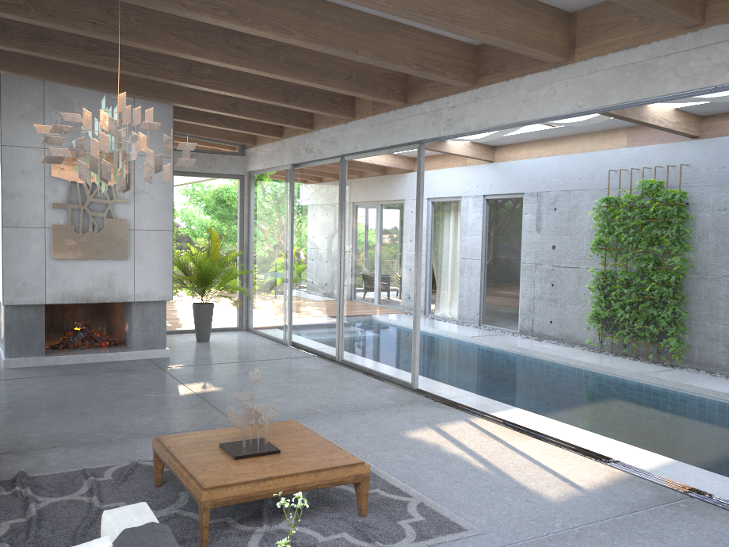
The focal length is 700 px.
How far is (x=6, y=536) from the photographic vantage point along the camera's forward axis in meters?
3.87

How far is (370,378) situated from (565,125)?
466cm

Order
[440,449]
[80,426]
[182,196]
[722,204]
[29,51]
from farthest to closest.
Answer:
[182,196], [722,204], [29,51], [80,426], [440,449]

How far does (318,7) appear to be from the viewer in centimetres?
578

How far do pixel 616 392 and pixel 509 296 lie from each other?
4627 millimetres

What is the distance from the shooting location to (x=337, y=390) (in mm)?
7732

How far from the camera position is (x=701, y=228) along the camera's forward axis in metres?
9.32

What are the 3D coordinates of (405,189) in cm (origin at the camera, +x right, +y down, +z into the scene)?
(46, -95, 799)

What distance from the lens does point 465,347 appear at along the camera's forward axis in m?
11.3

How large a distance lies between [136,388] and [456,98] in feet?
14.9

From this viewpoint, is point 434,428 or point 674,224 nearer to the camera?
point 434,428

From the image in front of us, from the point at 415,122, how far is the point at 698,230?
4.42m

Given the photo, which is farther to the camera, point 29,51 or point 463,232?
point 463,232

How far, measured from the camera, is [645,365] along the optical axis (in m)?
9.58

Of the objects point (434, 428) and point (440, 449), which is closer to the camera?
point (440, 449)

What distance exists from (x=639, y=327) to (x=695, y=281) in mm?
1128

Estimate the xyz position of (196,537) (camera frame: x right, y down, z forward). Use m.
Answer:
(-0.93, 1.46, 3.89)

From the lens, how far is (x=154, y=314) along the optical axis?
374 inches

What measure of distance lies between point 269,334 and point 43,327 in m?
3.58

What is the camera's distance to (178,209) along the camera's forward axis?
38.0 ft

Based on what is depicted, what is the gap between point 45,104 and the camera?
8.56 m

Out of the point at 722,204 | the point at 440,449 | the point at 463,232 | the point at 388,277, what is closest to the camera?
the point at 440,449

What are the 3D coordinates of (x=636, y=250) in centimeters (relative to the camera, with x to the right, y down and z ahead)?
(387, -32, 1001)
